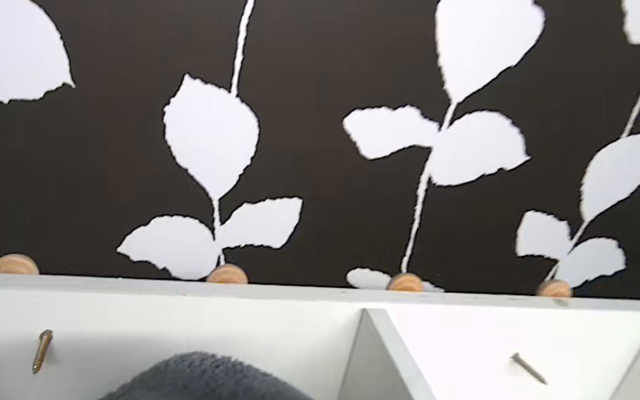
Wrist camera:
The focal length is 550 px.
- What's the depth of point 117,345 in this frame? [cm]
= 25.3
- Which lies at the greater depth: point 493,345 or point 326,185?
= point 326,185
- How far does the camera sit from point 132,288? [cm]
= 25.2
- Guess how far point 275,81 is from the lens. [cm]
= 46.0
- What's the z-distance of point 330,187 from the camera? [cm]
= 51.8
- Where along the depth axis is point 259,106, counting from the camera? [cm]
= 46.5
